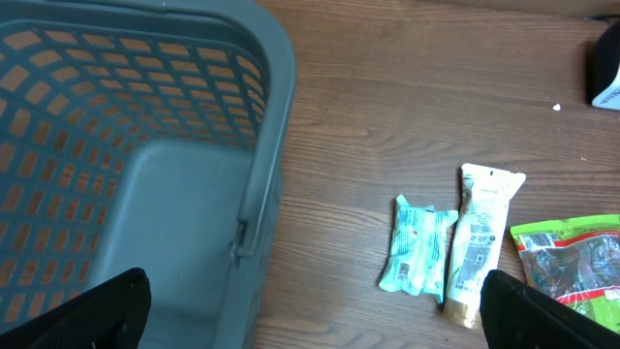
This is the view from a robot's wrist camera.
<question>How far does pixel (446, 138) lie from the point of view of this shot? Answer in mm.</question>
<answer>474 millimetres</answer>
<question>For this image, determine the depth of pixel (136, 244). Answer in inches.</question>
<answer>16.9 inches</answer>
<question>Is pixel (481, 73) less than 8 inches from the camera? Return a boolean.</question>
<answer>false</answer>
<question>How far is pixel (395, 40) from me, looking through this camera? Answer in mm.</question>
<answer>524 millimetres</answer>
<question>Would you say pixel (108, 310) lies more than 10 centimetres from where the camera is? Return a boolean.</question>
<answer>false</answer>
